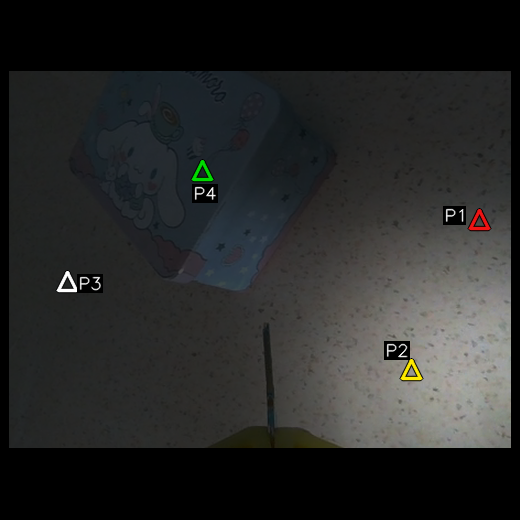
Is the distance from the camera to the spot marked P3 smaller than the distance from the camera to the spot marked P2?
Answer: no
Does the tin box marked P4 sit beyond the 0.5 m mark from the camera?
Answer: no
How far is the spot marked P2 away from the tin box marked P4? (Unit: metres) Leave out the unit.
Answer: 0.169
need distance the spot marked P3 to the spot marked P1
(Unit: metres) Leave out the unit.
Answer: 0.400
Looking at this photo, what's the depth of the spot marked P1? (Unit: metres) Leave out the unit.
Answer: 0.237
